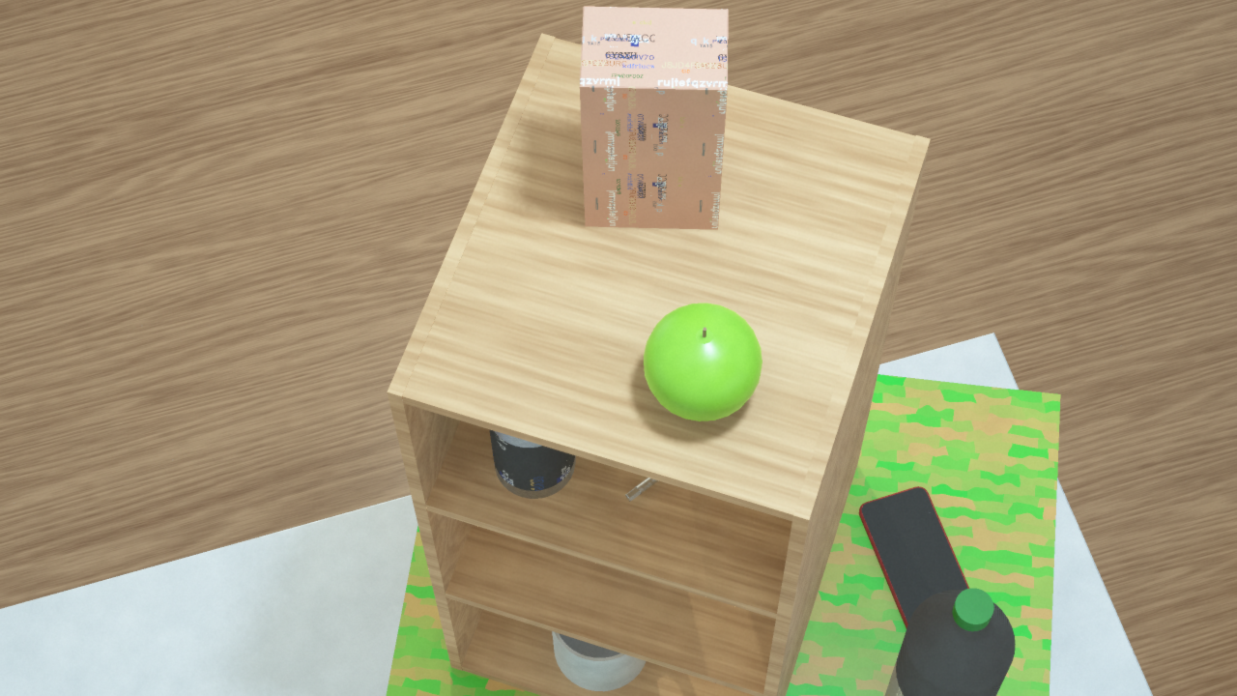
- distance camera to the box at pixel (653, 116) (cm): 138
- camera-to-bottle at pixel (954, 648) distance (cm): 167
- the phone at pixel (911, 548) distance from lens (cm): 199
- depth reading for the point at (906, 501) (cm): 202
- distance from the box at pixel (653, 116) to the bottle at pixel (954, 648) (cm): 54
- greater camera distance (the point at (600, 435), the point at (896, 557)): point at (896, 557)
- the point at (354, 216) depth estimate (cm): 315
